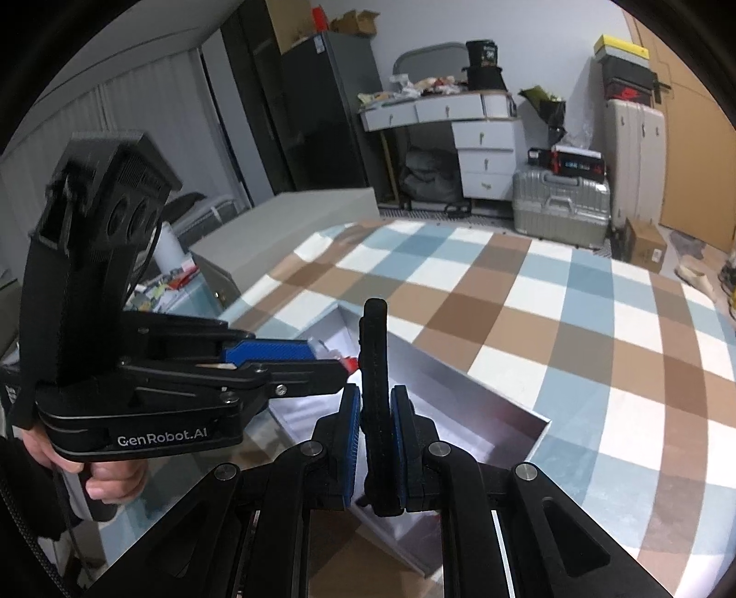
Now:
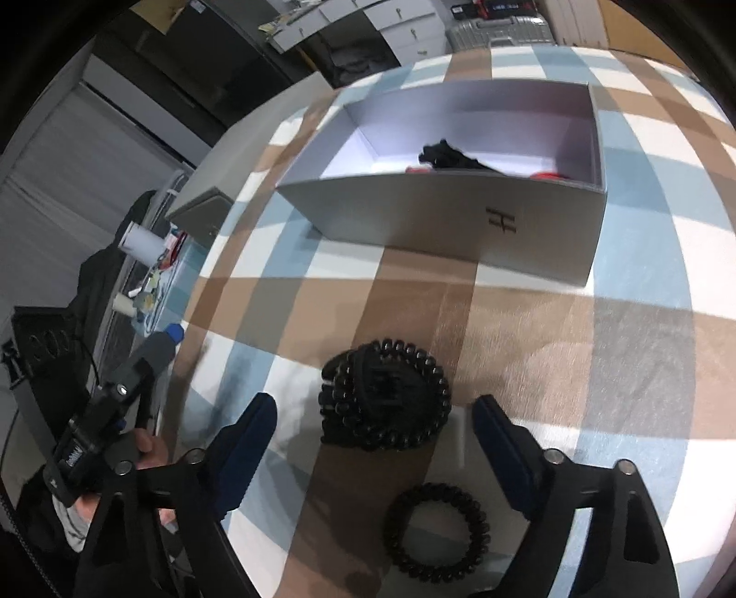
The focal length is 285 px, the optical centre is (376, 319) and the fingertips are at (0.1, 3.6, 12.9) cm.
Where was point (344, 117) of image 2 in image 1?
[337, 315]
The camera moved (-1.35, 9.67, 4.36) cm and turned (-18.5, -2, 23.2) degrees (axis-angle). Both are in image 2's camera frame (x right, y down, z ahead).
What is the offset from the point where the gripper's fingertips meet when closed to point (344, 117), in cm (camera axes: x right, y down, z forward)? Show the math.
Same point in image 1: (337, 315)
Lens distortion: too large to triangulate
Depth by eye: about 18.2 cm
Right of the camera: about -2.5 cm
Down from the camera: about -16.0 cm
From the fingertips = (right, down, depth) - fingertips = (-2.5, -16.0, 18.2) - (0.1, 3.6, 12.9) = (-2.6, -19.6, 5.3) cm
Between the fingers? no
